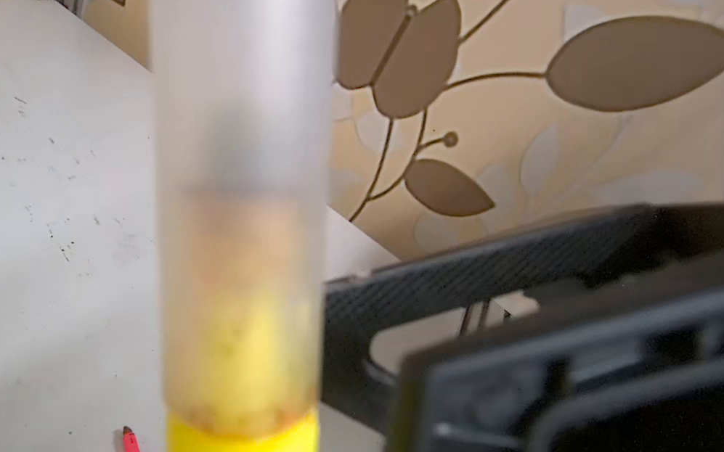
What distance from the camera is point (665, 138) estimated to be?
23.37 inches

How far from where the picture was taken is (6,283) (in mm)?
290

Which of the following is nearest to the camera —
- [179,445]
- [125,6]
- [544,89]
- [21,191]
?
[179,445]

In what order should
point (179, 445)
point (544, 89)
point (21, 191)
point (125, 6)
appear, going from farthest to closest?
1. point (125, 6)
2. point (544, 89)
3. point (21, 191)
4. point (179, 445)

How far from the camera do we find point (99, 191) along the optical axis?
0.415m

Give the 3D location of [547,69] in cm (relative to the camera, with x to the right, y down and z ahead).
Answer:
(18.0, -14.7, 60.2)

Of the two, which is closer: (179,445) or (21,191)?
(179,445)

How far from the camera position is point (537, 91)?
610 millimetres

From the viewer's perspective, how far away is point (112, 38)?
0.732 meters

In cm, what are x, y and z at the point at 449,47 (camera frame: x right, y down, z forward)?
(8.6, -18.2, 62.0)

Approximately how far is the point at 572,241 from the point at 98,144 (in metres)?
0.482

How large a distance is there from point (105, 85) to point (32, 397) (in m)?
0.420

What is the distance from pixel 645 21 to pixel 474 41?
147mm

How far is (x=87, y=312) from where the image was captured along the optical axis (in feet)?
1.024

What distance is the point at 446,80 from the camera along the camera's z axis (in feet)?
2.067

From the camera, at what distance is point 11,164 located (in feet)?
1.237

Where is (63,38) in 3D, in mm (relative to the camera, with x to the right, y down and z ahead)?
(-386, -230, 592)

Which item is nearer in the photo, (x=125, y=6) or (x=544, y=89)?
(x=544, y=89)

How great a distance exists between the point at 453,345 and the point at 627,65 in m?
0.600

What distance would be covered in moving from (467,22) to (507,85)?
0.078 m

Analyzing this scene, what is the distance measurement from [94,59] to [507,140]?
51.0 cm

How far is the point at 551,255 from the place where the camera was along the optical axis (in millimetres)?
105

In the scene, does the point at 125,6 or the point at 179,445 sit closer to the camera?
the point at 179,445
